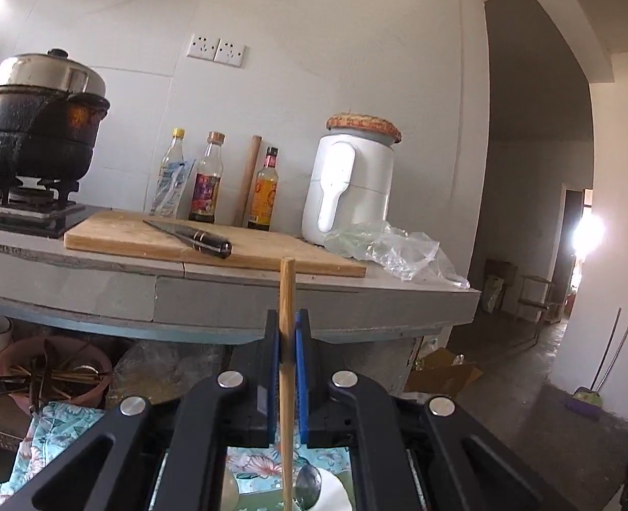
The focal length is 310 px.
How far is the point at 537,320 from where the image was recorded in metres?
3.333

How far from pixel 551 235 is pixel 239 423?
15.001 feet

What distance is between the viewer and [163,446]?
62mm

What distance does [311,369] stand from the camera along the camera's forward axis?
8.9 cm

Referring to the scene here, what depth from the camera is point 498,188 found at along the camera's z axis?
405.1 cm

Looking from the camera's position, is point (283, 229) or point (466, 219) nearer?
point (283, 229)

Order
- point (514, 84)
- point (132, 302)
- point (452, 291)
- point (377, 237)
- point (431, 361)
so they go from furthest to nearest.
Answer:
1. point (514, 84)
2. point (431, 361)
3. point (377, 237)
4. point (452, 291)
5. point (132, 302)

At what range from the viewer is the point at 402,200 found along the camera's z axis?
1166 millimetres

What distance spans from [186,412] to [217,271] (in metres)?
0.306

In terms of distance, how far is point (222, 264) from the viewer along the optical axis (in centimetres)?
37.5

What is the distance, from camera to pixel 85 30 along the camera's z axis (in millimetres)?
566

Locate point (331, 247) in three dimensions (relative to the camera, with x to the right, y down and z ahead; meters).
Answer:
(0.039, -0.018, 0.706)

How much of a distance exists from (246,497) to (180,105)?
0.911 meters

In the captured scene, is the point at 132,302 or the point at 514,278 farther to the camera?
the point at 514,278

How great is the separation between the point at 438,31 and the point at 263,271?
1.448 m

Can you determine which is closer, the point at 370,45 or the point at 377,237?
the point at 377,237

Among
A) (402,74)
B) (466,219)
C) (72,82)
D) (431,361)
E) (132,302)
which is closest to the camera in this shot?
(132,302)

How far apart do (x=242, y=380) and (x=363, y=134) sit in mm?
781

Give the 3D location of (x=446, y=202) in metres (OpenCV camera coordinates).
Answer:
(0.591, -0.226, 1.284)

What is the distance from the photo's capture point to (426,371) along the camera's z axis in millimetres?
903

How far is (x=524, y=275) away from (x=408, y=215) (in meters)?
3.328

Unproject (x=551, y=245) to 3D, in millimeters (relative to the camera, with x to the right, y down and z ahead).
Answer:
(3186, -90, 3293)

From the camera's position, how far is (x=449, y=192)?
1284mm
